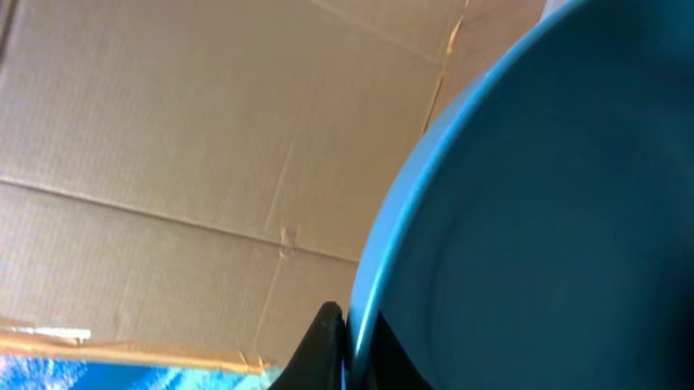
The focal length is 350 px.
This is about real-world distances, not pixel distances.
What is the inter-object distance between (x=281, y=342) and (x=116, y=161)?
1.264 feet

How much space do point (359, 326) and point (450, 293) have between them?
65 millimetres

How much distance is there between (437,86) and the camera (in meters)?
0.64

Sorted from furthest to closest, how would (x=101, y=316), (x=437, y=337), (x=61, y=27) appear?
(x=101, y=316) > (x=61, y=27) > (x=437, y=337)

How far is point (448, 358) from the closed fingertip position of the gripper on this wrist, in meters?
0.05

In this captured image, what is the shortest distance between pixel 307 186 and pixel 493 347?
1.545 feet

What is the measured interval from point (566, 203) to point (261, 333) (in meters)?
0.56

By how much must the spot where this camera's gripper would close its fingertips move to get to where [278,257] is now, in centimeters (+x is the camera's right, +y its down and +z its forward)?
(-11.7, 6.9, 48.8)

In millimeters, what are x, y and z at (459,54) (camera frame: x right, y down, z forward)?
(196, -251, 626)

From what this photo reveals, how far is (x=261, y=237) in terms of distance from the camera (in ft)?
1.86

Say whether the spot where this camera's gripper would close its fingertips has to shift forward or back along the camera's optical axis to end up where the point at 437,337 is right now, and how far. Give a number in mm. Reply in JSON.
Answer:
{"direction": "forward", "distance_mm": 28}

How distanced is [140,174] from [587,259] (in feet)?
1.72

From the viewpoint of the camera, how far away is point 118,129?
0.47 meters

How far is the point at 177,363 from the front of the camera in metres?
0.55

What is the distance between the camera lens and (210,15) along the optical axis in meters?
0.49

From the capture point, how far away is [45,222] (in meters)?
0.46

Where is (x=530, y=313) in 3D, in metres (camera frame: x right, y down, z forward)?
(0.072, 0.047, 0.139)

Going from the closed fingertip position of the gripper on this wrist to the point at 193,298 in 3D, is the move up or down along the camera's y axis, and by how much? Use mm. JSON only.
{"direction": "down", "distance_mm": 127}

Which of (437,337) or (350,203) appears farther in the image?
(350,203)

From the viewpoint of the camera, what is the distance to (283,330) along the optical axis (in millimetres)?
608

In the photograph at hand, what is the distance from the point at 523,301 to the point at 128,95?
0.52m

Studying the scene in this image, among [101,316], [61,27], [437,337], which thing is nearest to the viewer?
[437,337]

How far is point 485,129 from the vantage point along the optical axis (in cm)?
10.9

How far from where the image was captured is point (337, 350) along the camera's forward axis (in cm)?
7.0

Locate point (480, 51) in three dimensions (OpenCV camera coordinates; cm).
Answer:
(21.3, -23.4, 56.9)

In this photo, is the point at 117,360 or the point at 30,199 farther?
the point at 117,360

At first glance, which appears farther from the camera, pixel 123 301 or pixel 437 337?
pixel 123 301
